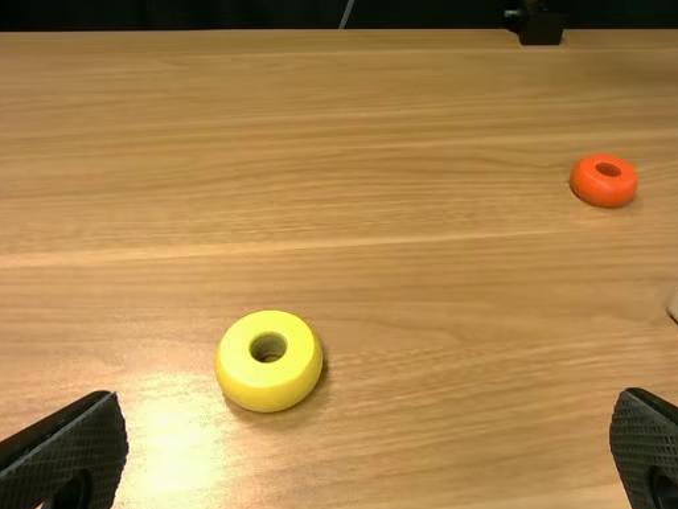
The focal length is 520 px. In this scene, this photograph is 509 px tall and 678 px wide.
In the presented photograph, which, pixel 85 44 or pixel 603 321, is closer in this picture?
pixel 603 321

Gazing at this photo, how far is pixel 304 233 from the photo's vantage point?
1.050 ft

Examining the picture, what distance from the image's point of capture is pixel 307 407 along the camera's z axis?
234 millimetres

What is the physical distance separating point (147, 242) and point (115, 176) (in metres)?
0.078

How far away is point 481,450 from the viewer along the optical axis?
0.720ft

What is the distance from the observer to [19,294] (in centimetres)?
28.2

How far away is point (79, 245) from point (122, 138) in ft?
0.392

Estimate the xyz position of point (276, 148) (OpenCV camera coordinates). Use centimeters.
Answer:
(-4.6, -7.9, 38.9)

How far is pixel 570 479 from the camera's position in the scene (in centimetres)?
21.0

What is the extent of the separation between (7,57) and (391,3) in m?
0.391

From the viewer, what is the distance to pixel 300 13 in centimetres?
56.1

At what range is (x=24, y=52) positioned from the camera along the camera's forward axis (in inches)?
19.98

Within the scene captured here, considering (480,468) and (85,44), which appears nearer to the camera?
(480,468)

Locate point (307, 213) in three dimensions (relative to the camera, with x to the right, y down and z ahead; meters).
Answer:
(-0.020, -0.026, 0.334)

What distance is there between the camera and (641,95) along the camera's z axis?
467 mm

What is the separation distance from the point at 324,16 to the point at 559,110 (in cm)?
27.9

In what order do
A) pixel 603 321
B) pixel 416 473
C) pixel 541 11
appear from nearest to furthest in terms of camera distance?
pixel 416 473 < pixel 603 321 < pixel 541 11
